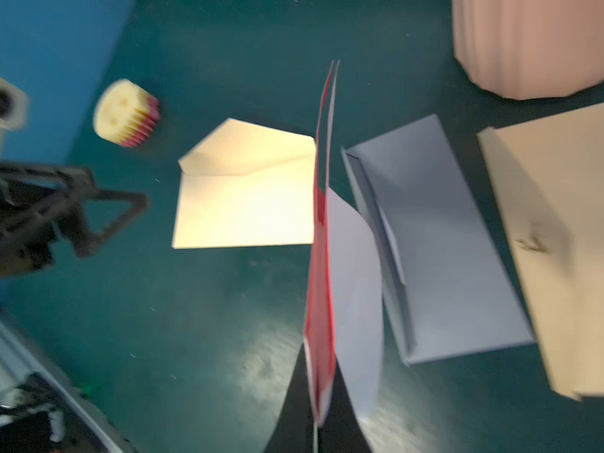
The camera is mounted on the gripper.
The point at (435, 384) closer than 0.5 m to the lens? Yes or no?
yes
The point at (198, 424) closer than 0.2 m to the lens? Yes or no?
no
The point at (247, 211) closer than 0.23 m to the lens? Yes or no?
no
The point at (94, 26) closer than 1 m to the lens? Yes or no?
yes
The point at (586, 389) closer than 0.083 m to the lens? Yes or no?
no
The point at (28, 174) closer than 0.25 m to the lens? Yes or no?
yes
